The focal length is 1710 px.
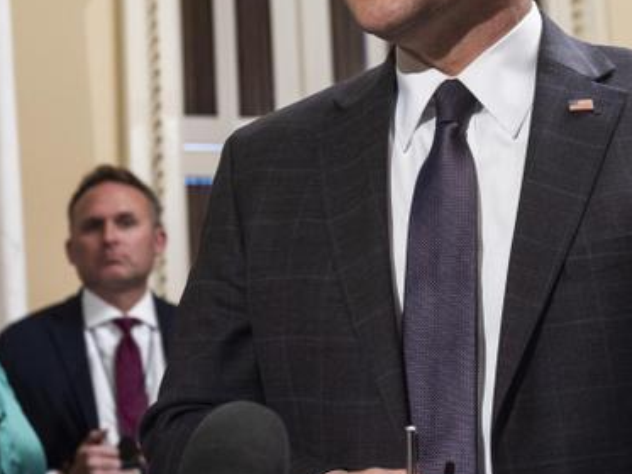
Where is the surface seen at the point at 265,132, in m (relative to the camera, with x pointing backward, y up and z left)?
(-2.36, 0.14, 0.07)

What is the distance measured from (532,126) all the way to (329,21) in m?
5.25

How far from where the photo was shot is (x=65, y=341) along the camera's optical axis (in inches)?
184

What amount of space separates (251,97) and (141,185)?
88.6 inches

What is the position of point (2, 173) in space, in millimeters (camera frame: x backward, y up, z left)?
(-5304, 198, 972)

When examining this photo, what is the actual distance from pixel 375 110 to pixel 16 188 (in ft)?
10.6

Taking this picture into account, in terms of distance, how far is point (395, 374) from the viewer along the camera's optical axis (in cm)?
201

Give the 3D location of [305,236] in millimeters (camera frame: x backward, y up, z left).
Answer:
(-2189, 2, 13)

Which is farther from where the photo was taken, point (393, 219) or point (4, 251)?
point (4, 251)

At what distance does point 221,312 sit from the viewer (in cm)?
225

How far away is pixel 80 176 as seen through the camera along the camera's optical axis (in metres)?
6.18

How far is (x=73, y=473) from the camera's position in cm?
425

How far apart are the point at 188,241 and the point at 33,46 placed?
97cm

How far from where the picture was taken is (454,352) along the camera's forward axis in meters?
2.01

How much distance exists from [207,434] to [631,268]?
907 millimetres

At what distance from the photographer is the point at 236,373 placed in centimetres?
223

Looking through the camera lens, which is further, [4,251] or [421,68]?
[4,251]

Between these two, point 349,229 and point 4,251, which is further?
point 4,251

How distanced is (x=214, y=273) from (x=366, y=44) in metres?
5.22

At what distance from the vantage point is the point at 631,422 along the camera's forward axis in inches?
77.6

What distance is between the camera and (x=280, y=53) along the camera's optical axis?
7.20m
